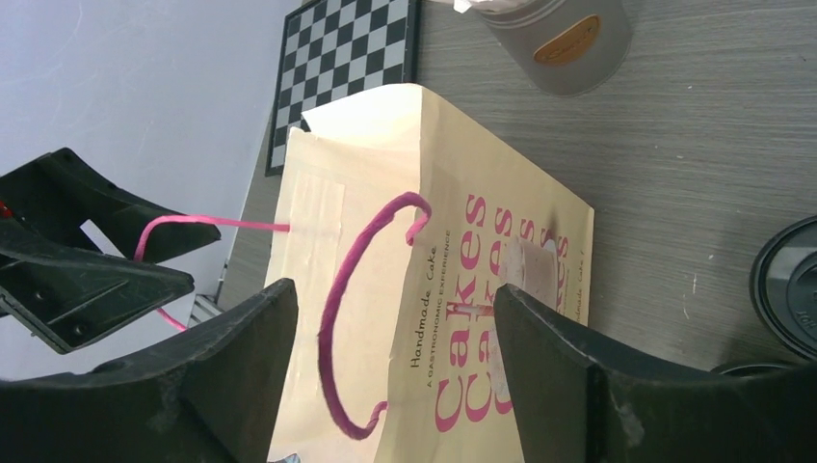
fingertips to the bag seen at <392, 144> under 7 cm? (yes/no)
no
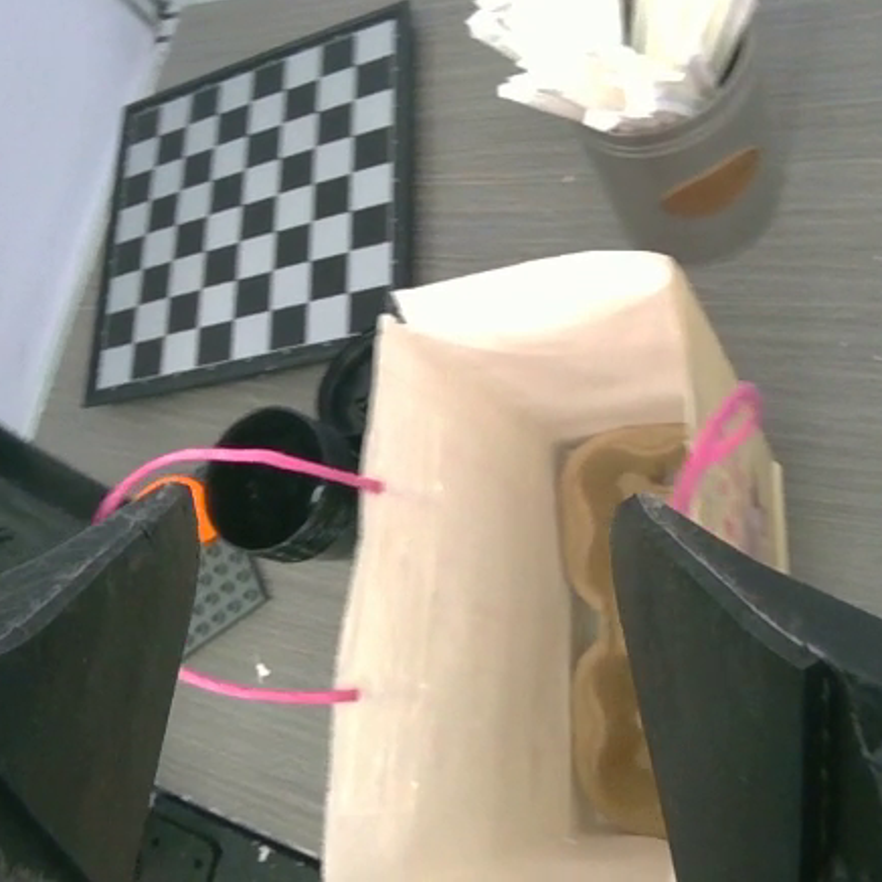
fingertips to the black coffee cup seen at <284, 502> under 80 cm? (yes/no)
yes
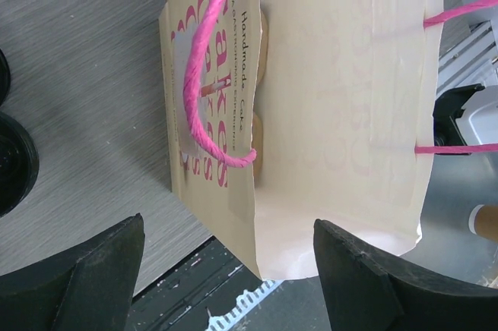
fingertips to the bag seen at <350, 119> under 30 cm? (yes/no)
yes
